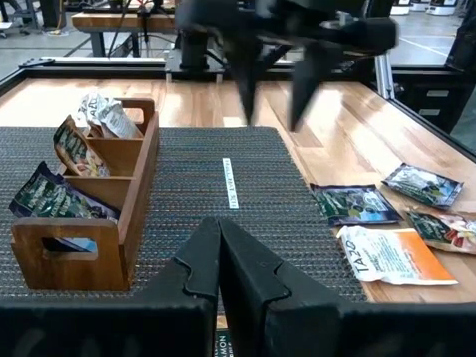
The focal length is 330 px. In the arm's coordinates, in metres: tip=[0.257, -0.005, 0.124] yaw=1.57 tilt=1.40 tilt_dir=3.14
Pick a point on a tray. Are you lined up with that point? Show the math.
Tray: at (87, 222)
Where the gripper would land, going straight down: below the picture
Gap right in the picture ≈ -0.086 m
Gap up in the picture ≈ 0.100 m
Picture right, in the arm's axes = (cos(yaw), sin(yaw)) = (cos(1.57), sin(1.57)) = (0.001, 1.000)
Picture up, in the arm's axes = (-sin(yaw), cos(yaw)) = (-1.000, 0.001)
Move = gap right * picture right + gap up * picture up = -0.086 * (0.001, 1.000) + 0.100 * (-1.000, 0.001) = (-0.100, -0.086) m
Goal = tip + move = (0.257, -0.005) + (-0.100, -0.086) = (0.157, -0.091) m
Length of the move = sqrt((-0.100)^2 + (-0.086)^2) = 0.132 m
Lined up (within 0.02 m)? 0.132 >= 0.02, so no
